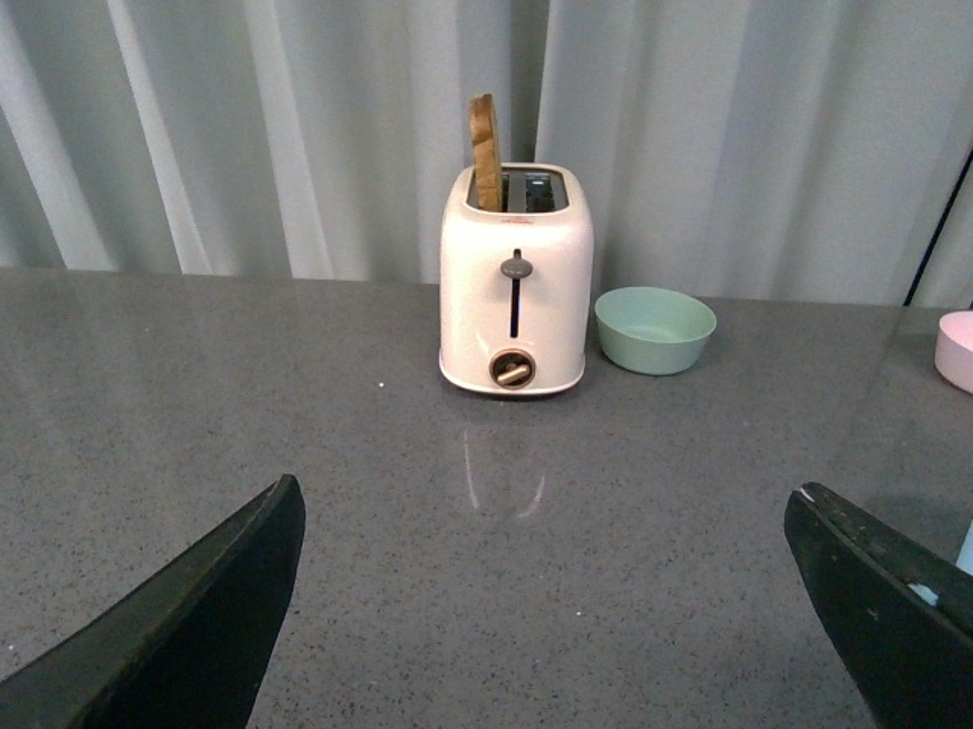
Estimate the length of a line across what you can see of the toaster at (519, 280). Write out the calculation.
Real size ≈ 12.2 cm
Edges: (441, 279), (590, 281)
Size in the image = √((590 − 441)² + (281 − 279)²) = 149 px
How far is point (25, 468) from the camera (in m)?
0.465
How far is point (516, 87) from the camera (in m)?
0.646
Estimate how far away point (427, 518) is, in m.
0.427
